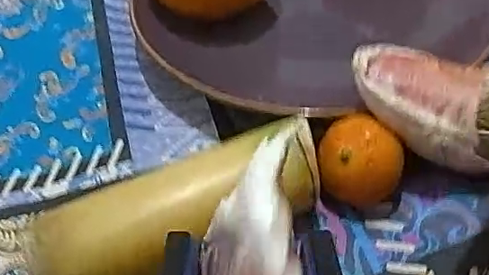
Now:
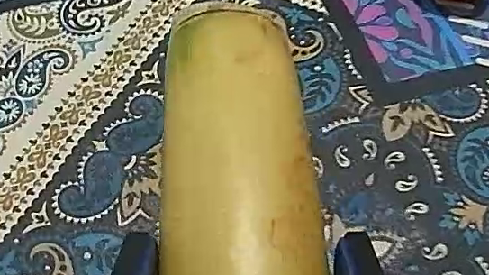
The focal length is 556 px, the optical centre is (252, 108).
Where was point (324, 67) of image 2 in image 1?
out of view
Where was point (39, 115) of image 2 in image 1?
out of view
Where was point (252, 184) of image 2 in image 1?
out of view
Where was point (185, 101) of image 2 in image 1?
out of view
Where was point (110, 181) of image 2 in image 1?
out of view
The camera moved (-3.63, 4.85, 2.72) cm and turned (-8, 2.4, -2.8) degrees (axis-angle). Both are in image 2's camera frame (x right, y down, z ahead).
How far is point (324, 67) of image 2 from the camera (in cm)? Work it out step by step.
In image 1: out of view, so can't triangulate
Depth ≈ 17.2 cm
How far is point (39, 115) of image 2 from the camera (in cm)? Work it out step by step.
In image 1: out of view, so can't triangulate
Depth ≈ 16.2 cm
